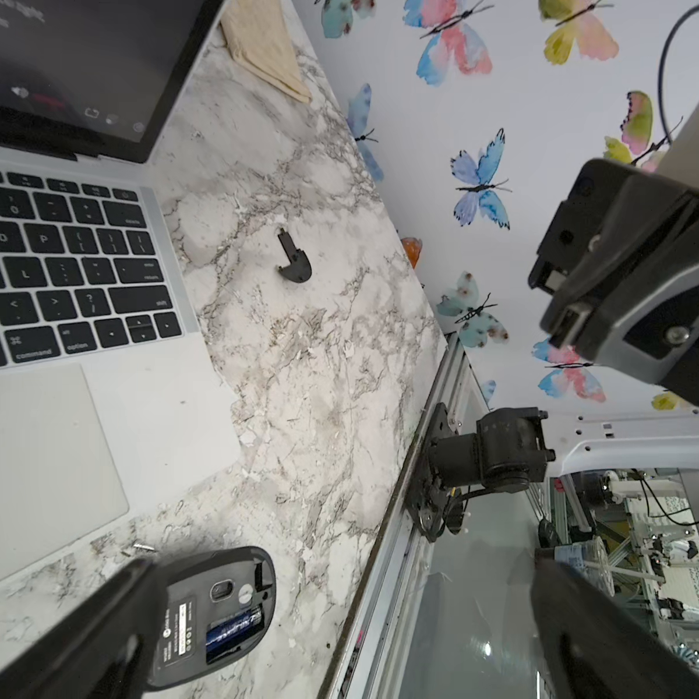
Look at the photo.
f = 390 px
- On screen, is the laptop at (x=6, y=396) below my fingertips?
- No.
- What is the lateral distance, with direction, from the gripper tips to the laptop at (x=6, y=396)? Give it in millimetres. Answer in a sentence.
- The lateral offset of the laptop at (x=6, y=396) from the gripper fingertips is 170 millimeters to the left.
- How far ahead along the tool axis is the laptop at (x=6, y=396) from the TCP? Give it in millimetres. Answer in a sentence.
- Along where the gripper points, the separation between its tips and the laptop at (x=6, y=396) is 103 millimeters.
